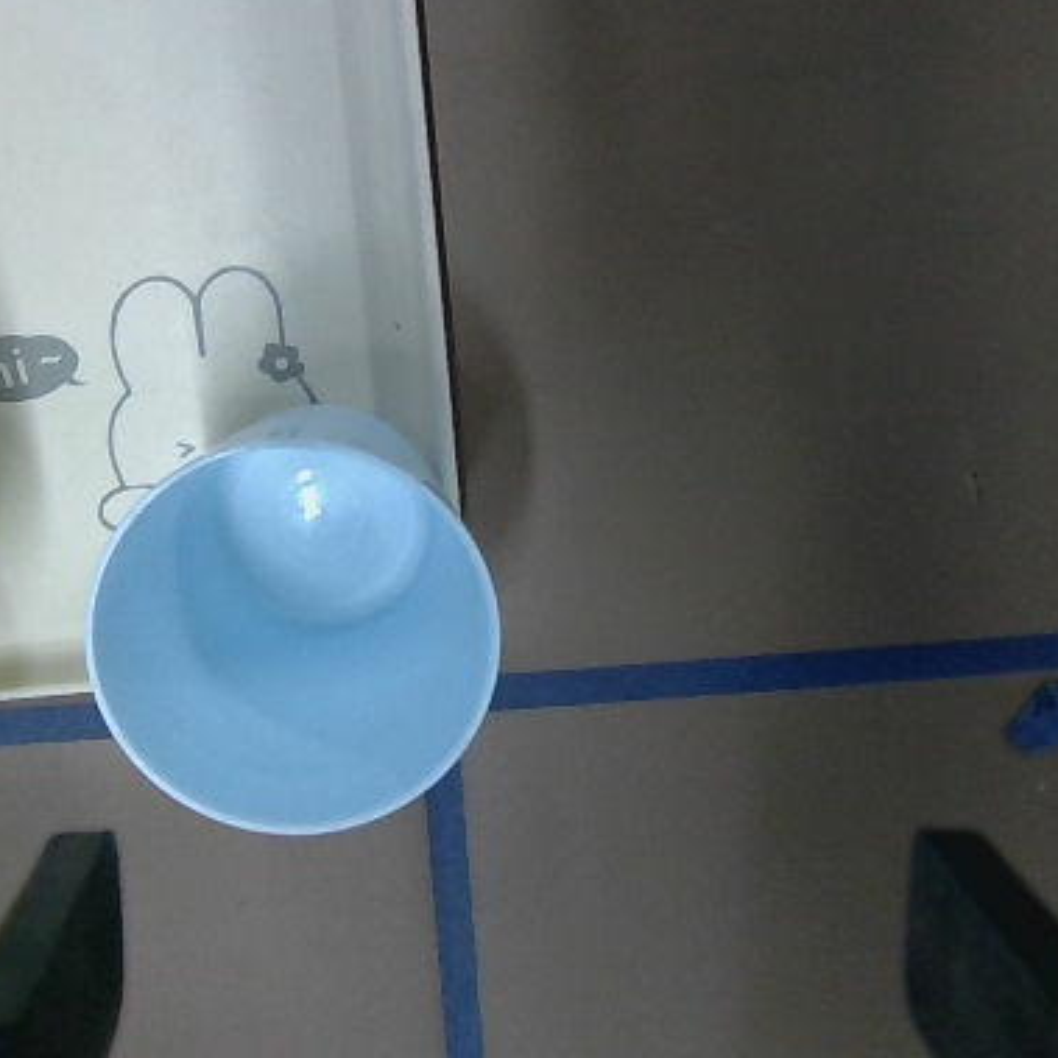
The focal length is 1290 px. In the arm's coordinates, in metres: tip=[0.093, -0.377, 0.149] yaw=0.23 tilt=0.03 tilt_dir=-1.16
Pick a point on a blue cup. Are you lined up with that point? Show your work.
Blue cup: at (291, 604)
Where the gripper would land: (491, 630)
Gap right in the image ~ -0.047 m
Gap up in the image ~ -0.019 m (measured in the arm's xy plane; from this camera angle, the point appears above the landing spot)
Image right, in the arm's axes = (cos(yaw), sin(yaw)) = (cos(0.23), sin(0.23)) = (0.974, 0.228)
Image up, in the arm's axes = (-sin(yaw), cos(yaw)) = (-0.228, 0.974)
Move = gap right * image right + gap up * image up = -0.047 * (0.974, 0.228) + (-0.019) * (-0.228, 0.974) = (-0.041, -0.029) m
New position = tip + move = (0.093, -0.377) + (-0.041, -0.029) = (0.052, -0.406) m
Distance to move = sqrt((-0.041)**2 + (-0.029)**2) = 0.050 m
Lined up (within 0.02 m)? 0.050 >= 0.02, so no
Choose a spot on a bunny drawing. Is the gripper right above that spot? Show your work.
Bunny drawing: at (205, 353)
Where the gripper would land: (491, 630)
Gap right in the image ~ -0.065 m
Gap up in the image ~ 0.045 m
Image right, in the arm's axes = (cos(yaw), sin(yaw)) = (cos(0.23), sin(0.23)) = (0.974, 0.228)
Image up, in the arm's axes = (-sin(yaw), cos(yaw)) = (-0.228, 0.974)
Move = gap right * image right + gap up * image up = -0.065 * (0.974, 0.228) + 0.045 * (-0.228, 0.974) = (-0.074, 0.029) m
New position = tip + move = (0.093, -0.377) + (-0.074, 0.029) = (0.019, -0.348) m
Distance to move = sqrt((-0.074)**2 + 0.029**2) = 0.079 m
Lined up (within 0.02 m)? 0.079 >= 0.02, so no
